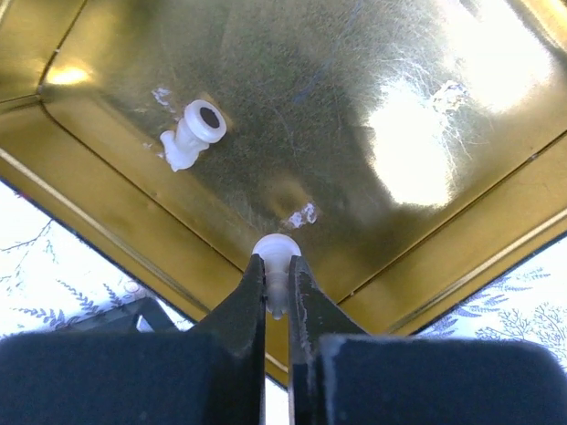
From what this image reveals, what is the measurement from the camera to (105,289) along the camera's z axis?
216 mm

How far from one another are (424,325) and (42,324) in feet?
0.711

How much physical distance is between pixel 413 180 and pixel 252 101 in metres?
0.075

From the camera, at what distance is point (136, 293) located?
0.215 metres

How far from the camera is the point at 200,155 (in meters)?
0.172

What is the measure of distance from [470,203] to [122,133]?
154 millimetres

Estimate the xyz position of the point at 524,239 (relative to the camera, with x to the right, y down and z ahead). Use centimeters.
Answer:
(8.1, 0.9, 13.1)

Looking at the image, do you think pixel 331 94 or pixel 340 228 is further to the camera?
pixel 340 228

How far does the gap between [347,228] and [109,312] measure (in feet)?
0.467

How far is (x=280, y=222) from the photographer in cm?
18.3

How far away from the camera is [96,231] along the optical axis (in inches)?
5.51

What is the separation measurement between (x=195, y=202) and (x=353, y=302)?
88 mm

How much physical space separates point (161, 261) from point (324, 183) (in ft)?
0.246

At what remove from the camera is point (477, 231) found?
0.154 m

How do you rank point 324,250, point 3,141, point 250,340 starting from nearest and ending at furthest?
point 250,340 < point 3,141 < point 324,250

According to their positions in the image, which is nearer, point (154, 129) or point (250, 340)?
point (250, 340)

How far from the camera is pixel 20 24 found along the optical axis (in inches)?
4.98

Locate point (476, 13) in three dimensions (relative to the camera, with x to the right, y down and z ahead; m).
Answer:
(0.068, -0.071, 0.139)

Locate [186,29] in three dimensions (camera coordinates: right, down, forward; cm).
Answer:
(-3.7, -7.0, 15.2)

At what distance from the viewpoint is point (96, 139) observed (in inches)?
6.78

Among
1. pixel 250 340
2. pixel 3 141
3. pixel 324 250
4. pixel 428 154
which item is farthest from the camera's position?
pixel 324 250

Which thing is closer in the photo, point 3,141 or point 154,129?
point 3,141

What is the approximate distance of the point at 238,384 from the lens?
0.159 ft
